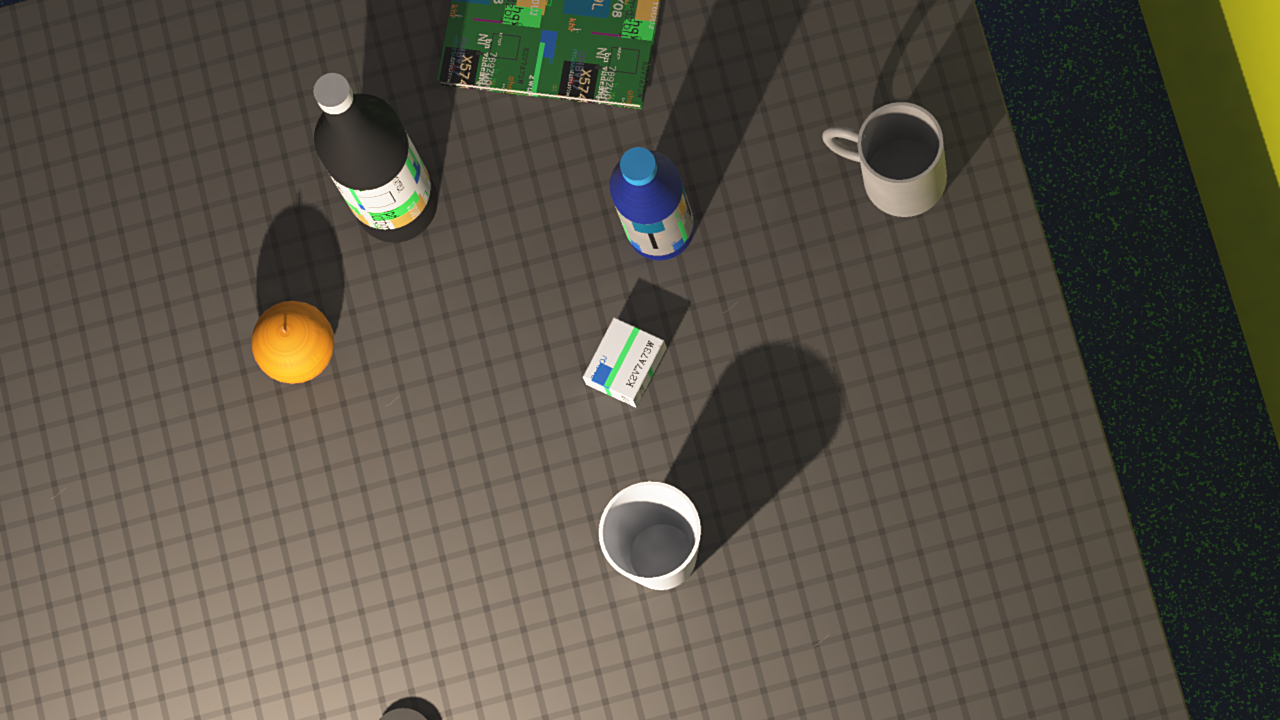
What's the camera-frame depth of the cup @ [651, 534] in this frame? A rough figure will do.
~3.2 metres

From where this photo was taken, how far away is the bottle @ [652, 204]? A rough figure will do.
~3.1 metres

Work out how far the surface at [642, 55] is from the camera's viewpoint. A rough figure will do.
~3.3 metres

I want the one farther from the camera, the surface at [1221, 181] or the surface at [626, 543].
The surface at [1221, 181]

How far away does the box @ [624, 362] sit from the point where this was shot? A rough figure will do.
~3.2 metres

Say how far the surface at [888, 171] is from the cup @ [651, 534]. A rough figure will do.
~0.4 metres

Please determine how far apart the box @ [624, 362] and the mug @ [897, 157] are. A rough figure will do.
~0.3 metres

